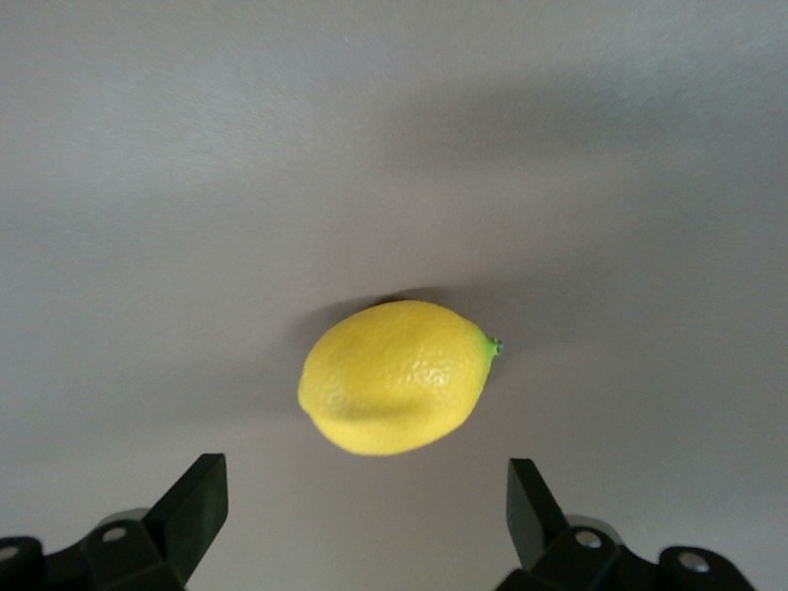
(1) Approach-axis distance from fingertips to the lemon, please. Round it.
Solution: 3 cm.
(2) Up or down, in the image from the gripper's camera, to point the fingers at the lemon?
Solution: Up.
